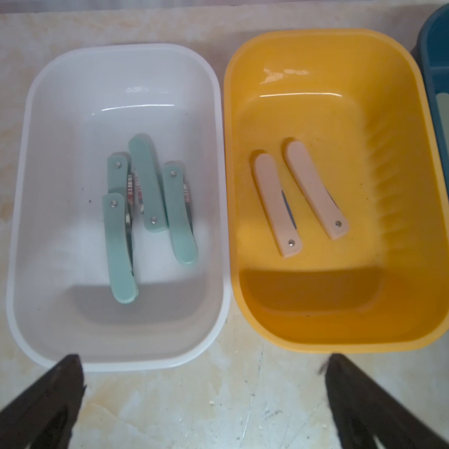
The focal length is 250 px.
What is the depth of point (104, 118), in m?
0.275
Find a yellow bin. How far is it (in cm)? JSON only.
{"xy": [368, 291], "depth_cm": 23.8}
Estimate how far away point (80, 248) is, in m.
0.252
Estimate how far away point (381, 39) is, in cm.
21.7
